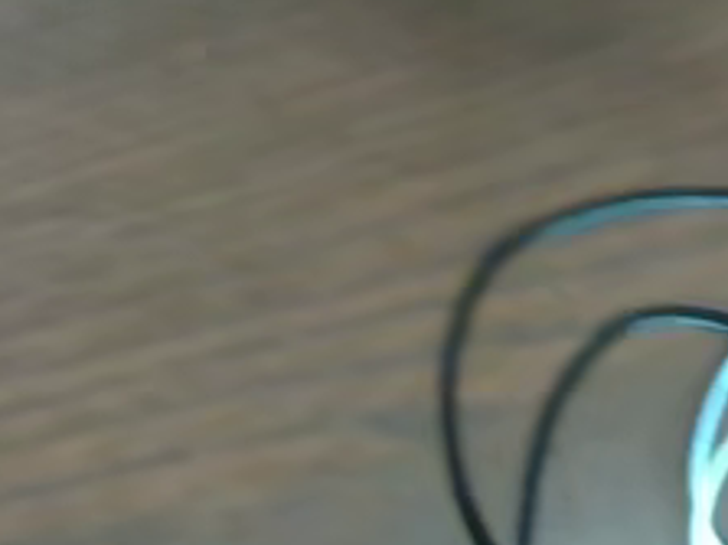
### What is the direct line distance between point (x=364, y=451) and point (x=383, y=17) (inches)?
5.0 inches

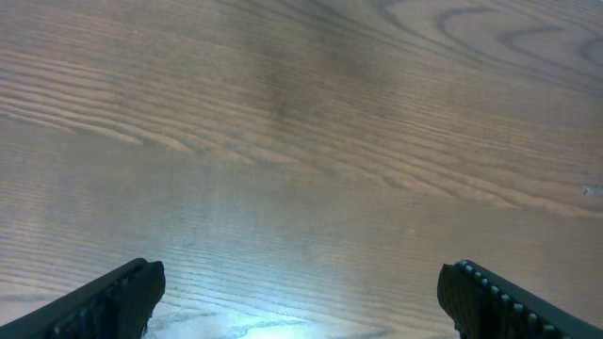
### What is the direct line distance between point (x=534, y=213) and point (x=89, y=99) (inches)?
23.7 inches

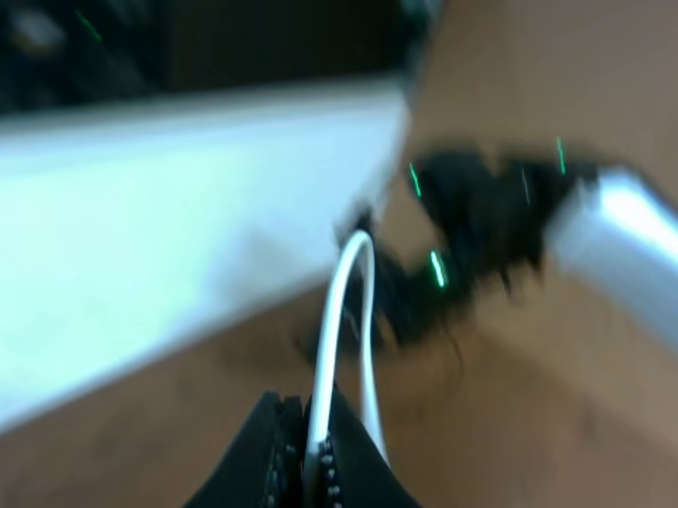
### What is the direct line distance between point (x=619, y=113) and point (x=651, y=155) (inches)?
3.0 inches

